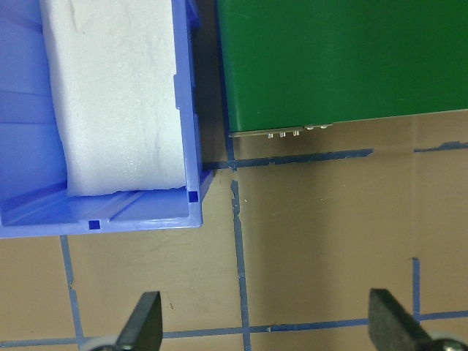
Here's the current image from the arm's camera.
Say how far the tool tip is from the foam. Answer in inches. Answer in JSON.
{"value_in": 13.7}
